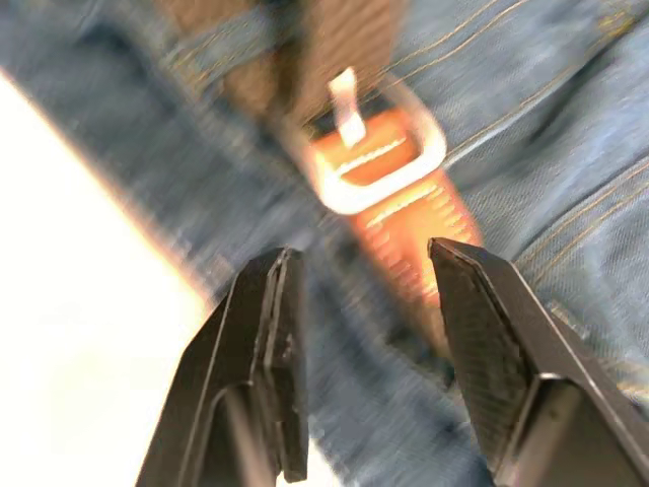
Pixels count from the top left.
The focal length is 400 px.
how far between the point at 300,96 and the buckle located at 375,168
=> about 32 millimetres
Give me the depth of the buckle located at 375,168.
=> about 118 millimetres
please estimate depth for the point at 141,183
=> about 120 millimetres
